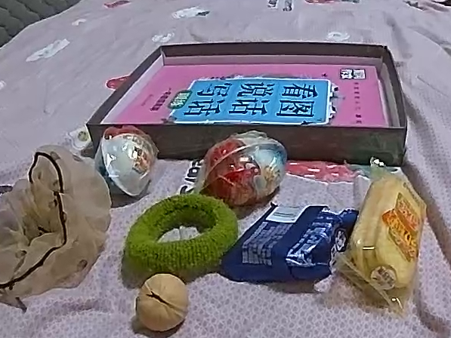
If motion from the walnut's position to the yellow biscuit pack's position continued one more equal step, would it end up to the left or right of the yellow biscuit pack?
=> right
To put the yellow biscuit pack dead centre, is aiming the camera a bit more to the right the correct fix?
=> yes
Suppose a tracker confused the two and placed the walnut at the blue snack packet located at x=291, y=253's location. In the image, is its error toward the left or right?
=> right
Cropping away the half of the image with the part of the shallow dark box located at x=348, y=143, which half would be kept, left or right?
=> left
